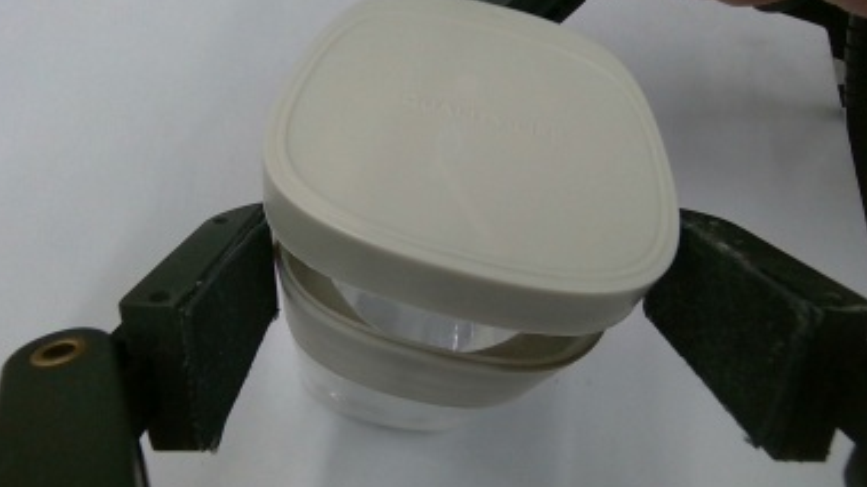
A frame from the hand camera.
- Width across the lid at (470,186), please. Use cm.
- Just about 6.7 cm.
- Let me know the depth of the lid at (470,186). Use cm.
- It's roughly 7.8 cm from the lens.
